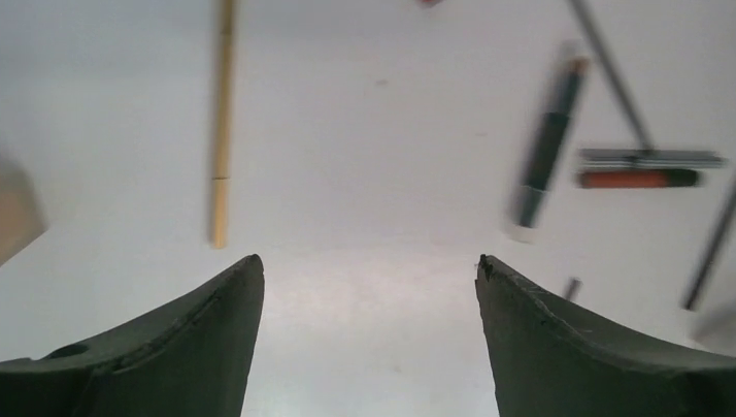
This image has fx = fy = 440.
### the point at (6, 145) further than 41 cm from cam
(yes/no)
No

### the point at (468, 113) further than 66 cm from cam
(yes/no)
No

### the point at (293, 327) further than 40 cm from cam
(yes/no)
No

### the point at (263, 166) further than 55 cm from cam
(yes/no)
No

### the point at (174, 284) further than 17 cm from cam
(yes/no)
Yes

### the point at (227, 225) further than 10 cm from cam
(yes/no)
Yes

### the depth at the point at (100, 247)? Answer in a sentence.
The distance from the camera to the point at (100, 247) is 23.5 cm.

